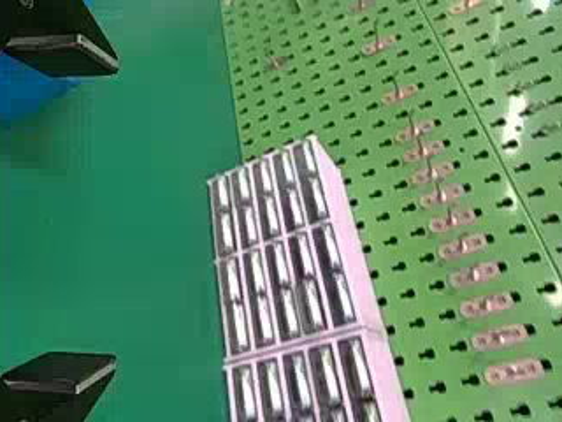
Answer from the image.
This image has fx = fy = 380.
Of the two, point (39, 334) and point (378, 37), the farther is point (378, 37).
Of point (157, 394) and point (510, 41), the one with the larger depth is point (510, 41).
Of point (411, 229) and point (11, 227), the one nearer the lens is point (11, 227).
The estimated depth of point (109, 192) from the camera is nineteen inches.
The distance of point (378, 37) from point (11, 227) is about thirty-two inches.
